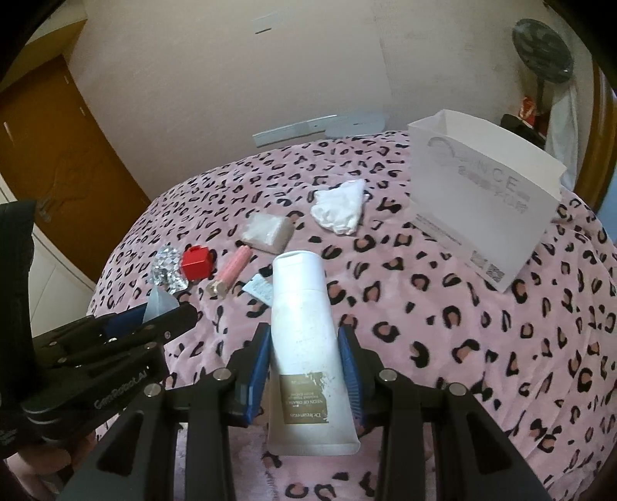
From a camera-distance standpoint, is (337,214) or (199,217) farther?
(199,217)

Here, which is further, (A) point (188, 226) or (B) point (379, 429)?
(A) point (188, 226)

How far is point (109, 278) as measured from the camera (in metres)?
0.54

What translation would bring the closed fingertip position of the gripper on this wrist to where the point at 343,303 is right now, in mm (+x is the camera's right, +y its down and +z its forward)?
(53, 13, 186)

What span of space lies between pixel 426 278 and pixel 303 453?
285mm

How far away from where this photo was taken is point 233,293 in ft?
1.23

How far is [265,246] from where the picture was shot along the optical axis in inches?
15.70

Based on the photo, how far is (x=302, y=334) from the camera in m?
0.10

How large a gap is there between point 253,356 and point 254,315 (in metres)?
0.26

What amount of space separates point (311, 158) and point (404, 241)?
0.38m

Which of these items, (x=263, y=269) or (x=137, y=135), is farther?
(x=137, y=135)

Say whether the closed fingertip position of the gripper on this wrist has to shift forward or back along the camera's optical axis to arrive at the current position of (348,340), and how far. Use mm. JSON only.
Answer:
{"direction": "back", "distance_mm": 30}

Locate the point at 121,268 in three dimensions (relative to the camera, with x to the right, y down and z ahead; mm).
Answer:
(-529, 6, 542)

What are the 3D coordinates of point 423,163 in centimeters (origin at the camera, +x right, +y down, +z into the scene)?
(15.4, -13.3, 25.7)

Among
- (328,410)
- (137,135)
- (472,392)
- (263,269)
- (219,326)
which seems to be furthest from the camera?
(137,135)

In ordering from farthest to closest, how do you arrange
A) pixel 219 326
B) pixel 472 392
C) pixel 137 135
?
pixel 137 135, pixel 219 326, pixel 472 392

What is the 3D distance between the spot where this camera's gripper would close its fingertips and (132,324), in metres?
0.14

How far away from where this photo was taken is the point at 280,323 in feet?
0.36

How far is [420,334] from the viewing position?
0.840 ft

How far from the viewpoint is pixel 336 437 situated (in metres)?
0.08

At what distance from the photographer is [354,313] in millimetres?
299

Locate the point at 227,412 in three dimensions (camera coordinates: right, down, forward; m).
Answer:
(-0.024, 0.046, 0.061)

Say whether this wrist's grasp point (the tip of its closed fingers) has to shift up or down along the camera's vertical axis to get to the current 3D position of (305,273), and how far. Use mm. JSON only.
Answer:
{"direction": "up", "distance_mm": 33}

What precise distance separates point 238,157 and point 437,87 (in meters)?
1.27

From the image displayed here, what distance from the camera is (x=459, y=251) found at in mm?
291

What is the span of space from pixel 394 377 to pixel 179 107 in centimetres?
165.4

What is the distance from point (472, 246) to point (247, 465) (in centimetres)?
39.4
